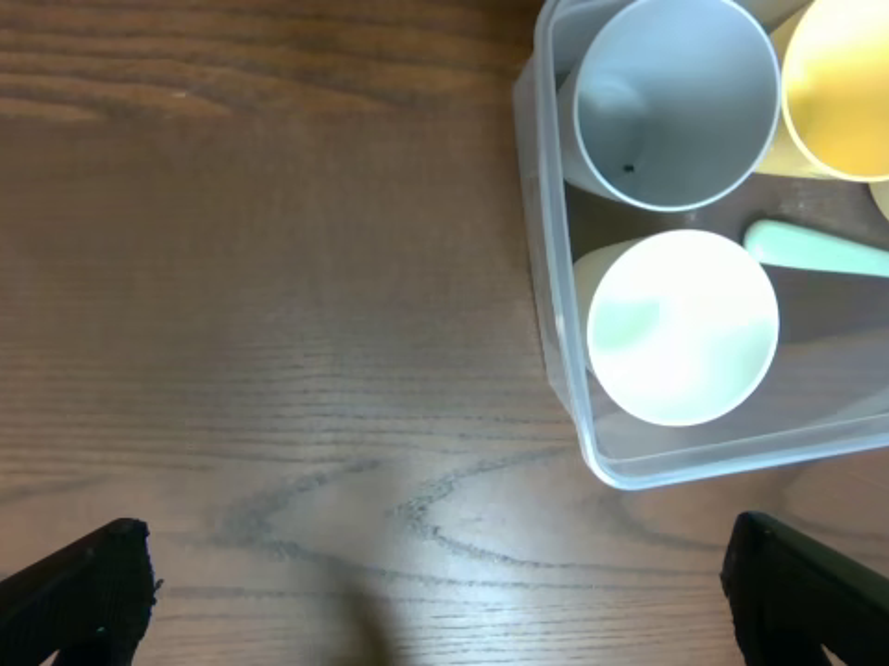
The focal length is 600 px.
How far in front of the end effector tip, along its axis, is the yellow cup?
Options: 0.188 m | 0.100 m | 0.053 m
0.188 m
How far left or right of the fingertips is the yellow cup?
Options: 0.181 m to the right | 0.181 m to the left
0.181 m to the right
